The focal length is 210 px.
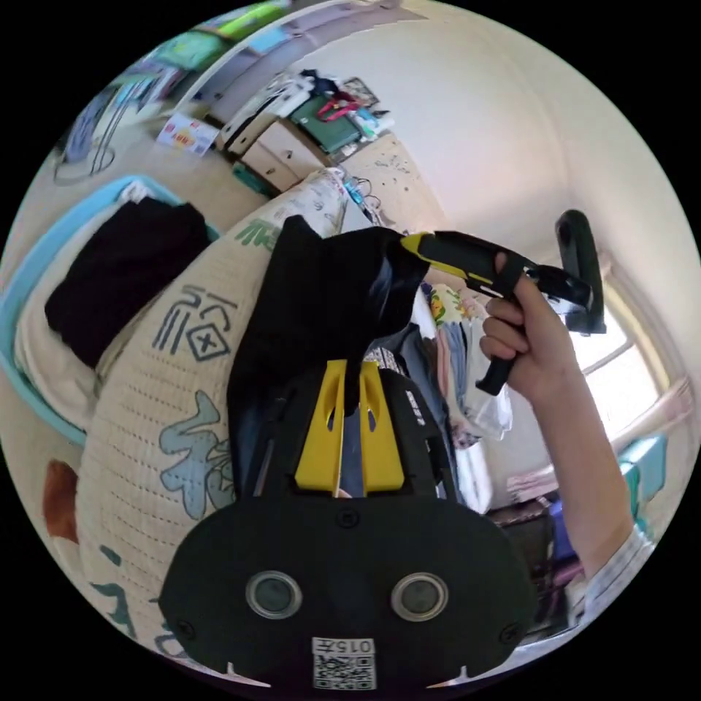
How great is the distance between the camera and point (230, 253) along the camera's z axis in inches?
7.98

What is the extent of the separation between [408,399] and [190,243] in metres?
0.52

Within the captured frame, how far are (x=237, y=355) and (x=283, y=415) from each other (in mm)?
98

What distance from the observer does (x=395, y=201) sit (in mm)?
1609

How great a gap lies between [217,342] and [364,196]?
1615 mm

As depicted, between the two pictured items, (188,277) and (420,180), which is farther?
(420,180)

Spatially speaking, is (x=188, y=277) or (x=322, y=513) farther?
(x=188, y=277)

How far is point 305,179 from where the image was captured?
39.14 inches

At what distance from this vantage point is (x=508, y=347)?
0.16 meters

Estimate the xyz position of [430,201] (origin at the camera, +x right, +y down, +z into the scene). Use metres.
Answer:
(0.788, -1.564, 1.629)

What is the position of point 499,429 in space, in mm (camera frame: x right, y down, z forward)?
(582, 287, 654)

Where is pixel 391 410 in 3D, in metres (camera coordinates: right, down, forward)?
(0.017, 0.024, 0.087)

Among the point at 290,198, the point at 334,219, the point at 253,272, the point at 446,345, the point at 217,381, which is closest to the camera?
the point at 217,381

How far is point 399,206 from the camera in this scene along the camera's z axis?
5.402ft

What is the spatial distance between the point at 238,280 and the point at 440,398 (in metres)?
0.57

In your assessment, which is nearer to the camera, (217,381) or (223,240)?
(217,381)

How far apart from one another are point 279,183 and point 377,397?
1674mm

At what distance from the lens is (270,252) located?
0.25m

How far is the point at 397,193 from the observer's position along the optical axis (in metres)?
1.55

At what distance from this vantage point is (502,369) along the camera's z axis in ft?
0.56

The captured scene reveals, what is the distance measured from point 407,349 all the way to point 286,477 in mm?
466

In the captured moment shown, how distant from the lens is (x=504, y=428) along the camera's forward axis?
66.3 cm

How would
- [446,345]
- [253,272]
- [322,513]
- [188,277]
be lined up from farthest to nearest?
[446,345] > [253,272] > [188,277] > [322,513]
